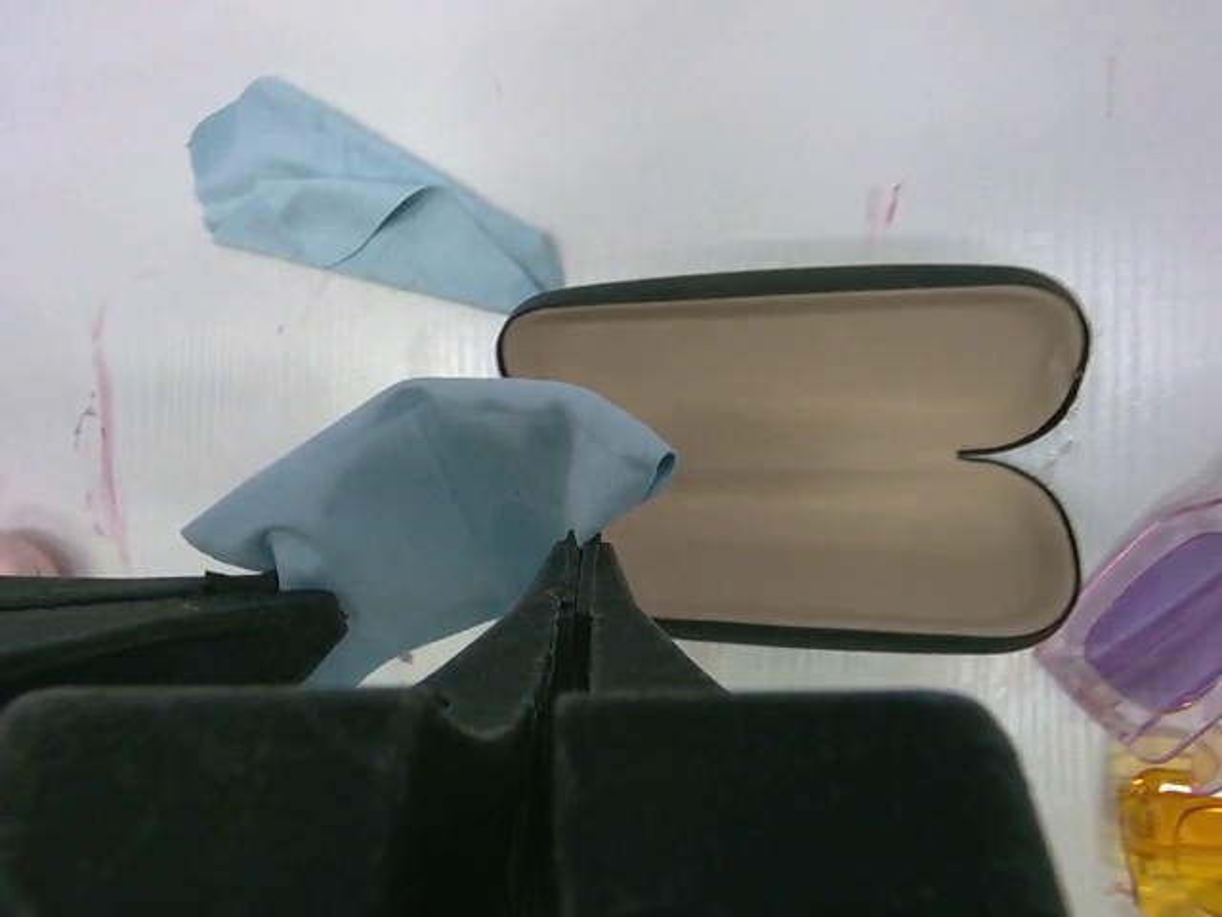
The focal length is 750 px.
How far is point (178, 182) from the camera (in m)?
0.30
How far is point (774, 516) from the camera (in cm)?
24.1
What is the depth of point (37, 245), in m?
0.33
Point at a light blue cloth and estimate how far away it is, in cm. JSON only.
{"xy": [294, 182], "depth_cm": 27.7}
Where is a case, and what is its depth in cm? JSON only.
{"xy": [837, 405], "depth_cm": 23.1}
